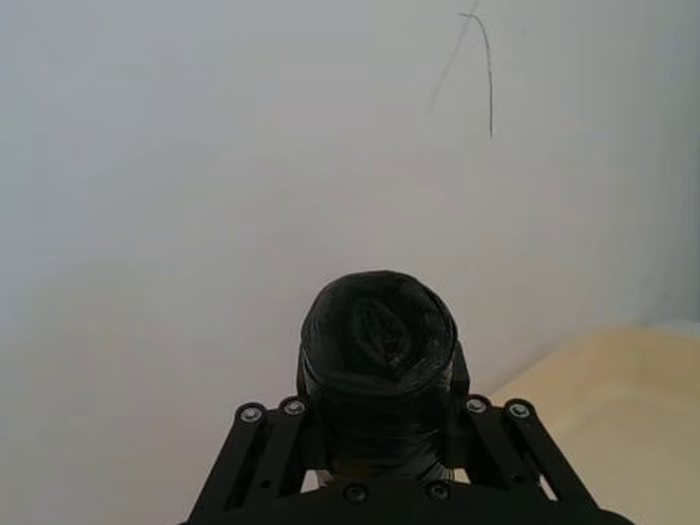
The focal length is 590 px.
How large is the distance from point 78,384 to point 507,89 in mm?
451

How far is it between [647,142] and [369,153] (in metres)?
0.46

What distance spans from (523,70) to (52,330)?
0.47 metres

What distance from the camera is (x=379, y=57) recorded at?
18.61 inches

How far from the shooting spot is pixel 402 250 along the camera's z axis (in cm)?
51.9

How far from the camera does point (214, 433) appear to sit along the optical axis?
436 millimetres

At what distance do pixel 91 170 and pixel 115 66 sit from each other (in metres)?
0.06

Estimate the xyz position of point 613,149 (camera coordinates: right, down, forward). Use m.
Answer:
(0.317, -0.136, 0.700)

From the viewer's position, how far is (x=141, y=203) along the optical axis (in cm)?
38.3

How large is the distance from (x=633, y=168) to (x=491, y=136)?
287 mm

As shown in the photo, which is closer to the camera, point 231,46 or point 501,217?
point 231,46

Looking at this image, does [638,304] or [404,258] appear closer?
[404,258]

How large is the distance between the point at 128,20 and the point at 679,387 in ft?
2.01

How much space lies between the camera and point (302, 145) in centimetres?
44.3

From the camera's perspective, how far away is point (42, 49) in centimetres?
33.7

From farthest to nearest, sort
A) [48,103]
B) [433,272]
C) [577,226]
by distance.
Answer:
1. [577,226]
2. [433,272]
3. [48,103]

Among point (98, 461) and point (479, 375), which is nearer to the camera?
point (98, 461)

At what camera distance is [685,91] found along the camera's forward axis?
2.597 ft

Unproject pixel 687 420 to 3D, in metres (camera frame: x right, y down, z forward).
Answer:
(0.349, 0.163, 0.580)

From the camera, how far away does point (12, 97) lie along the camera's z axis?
13.05 inches

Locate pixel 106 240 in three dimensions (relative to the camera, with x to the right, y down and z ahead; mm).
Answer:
(-153, -14, 374)

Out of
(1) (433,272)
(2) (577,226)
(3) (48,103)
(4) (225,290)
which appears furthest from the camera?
(2) (577,226)

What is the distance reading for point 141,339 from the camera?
0.40 m
